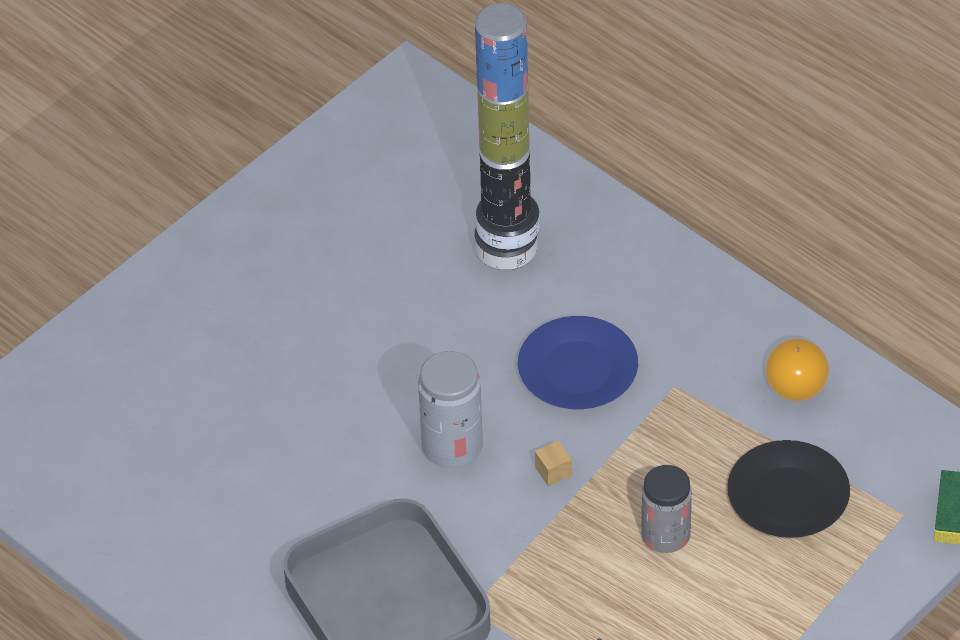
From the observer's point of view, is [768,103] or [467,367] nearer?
[467,367]

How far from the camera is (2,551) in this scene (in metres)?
5.899

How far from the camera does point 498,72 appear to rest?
508.3 centimetres

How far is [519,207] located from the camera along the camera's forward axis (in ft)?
17.367

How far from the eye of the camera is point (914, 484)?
511.7 cm

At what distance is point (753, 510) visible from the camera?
16.679 ft

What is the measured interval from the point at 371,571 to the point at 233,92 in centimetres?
161.5

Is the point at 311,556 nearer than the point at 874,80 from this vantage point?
Yes

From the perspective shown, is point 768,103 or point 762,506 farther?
point 768,103

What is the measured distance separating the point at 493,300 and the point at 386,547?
0.432 m

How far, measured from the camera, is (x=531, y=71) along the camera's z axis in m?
6.496

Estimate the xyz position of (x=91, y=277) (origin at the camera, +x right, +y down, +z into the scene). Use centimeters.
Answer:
(-60.8, -6.6, 623.6)

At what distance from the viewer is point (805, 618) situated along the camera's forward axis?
4.986 metres

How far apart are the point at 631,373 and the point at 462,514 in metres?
0.310

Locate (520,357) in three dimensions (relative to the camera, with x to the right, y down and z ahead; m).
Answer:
(0.053, 0.049, 5.247)

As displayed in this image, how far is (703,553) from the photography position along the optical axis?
5.054 m

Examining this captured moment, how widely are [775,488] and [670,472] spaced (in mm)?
184
